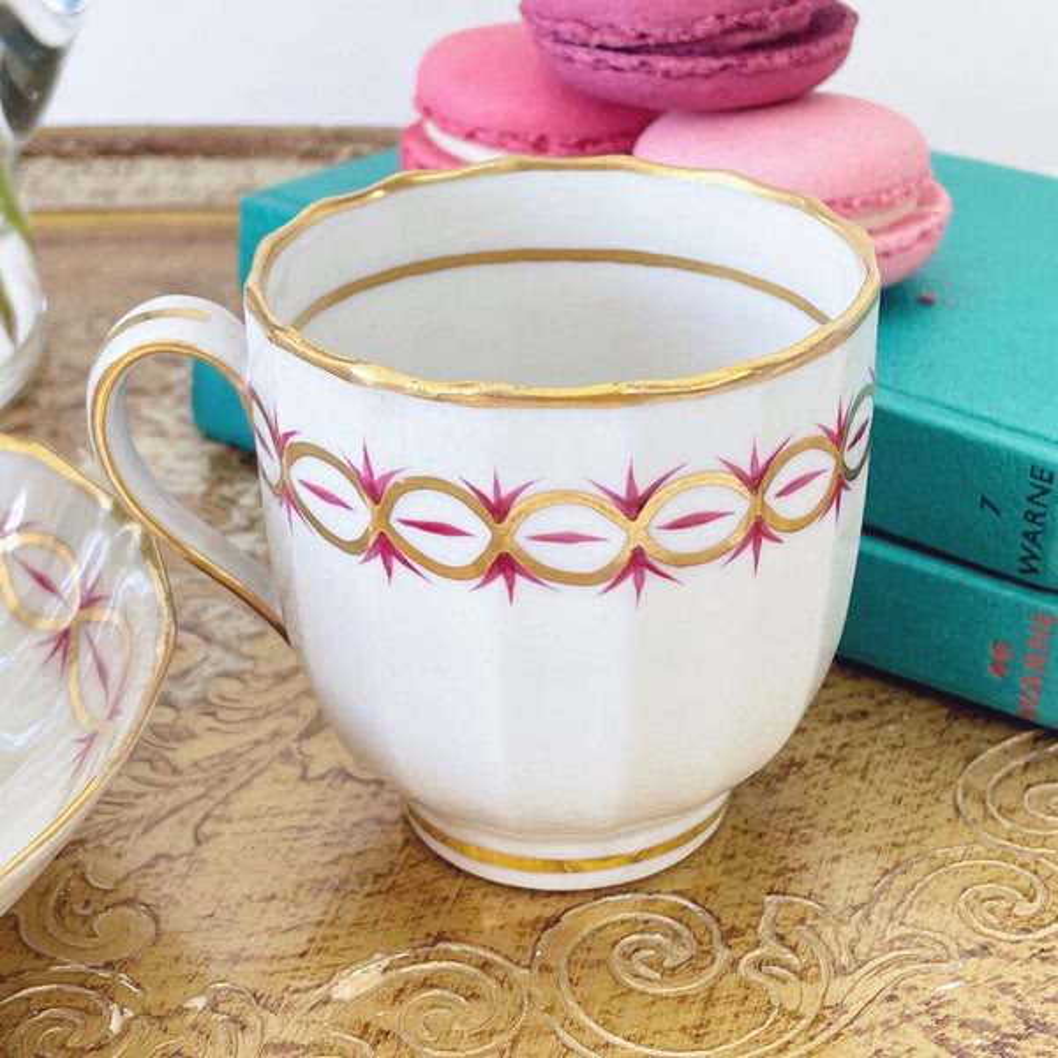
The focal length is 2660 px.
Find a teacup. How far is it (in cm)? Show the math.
Location: (543, 487)
Endpoints: (411, 175), (692, 847)
Size in pixels = √((692 − 411)² + (847 − 175)²) = 728 px
Actual size ≈ 8.1 cm
Distance = focal length × actual size ÷ size in pixels = 2660 × 8.1 ÷ 728 = 29.6 cm
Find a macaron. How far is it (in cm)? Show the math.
Location: (824, 166)
Endpoints: (655, 120), (951, 208)
Size in pixels = √((951 − 655)² + (208 − 120)²) = 309 px
Actual size ≈ 4.2 cm
Distance = focal length × actual size ÷ size in pixels = 2660 × 4.2 ÷ 309 = 36.2 cm
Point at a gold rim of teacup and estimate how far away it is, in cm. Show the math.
Location: (558, 394)
Endpoints: (245, 293), (875, 293)
Size in pixels = 875 − 245 = 630 px
Actual size ≈ 6.6 cm
Distance = focal length × actual size ÷ size in pixels = 2660 × 6.6 ÷ 630 = 27.9 cm
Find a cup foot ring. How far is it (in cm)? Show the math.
Location: (572, 852)
Endpoints: (427, 845), (713, 831)
Size in pixels = √((713 − 427)² + (845 − 831)²) = 286 px
Actual size ≈ 3.4 cm
Distance = focal length × actual size ÷ size in pixels = 2660 × 3.4 ÷ 286 = 31.6 cm
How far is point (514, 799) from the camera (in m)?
0.300
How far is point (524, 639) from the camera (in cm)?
28.7
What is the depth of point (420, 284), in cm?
32.9
